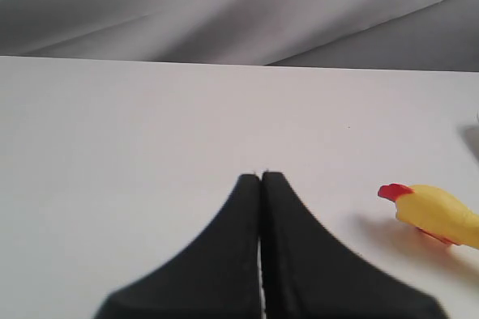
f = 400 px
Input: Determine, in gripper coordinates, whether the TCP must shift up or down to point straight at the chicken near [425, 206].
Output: Move the gripper down.
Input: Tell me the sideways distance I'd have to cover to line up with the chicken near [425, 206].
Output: I'd say 129 millimeters to the right.
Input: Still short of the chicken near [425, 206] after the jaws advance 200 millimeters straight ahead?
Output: No
